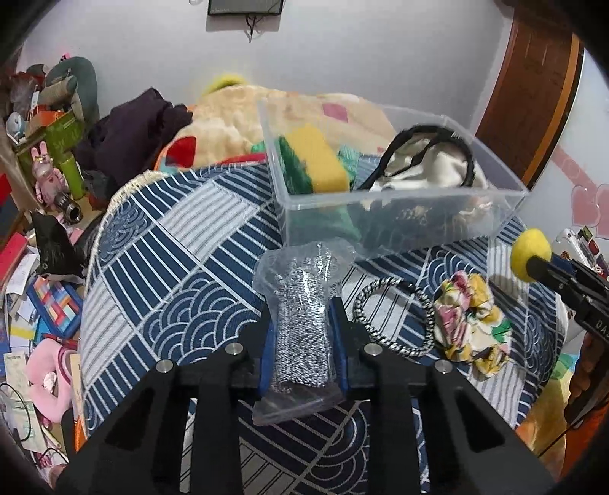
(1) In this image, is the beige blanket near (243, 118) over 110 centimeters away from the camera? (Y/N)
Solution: N.
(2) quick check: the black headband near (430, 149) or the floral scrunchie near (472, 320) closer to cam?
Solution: The nearer one is the floral scrunchie.
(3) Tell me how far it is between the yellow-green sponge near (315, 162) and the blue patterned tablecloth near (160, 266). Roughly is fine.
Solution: Looks like 14 centimeters.
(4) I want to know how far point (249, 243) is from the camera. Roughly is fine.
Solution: Its depth is about 18 centimeters.
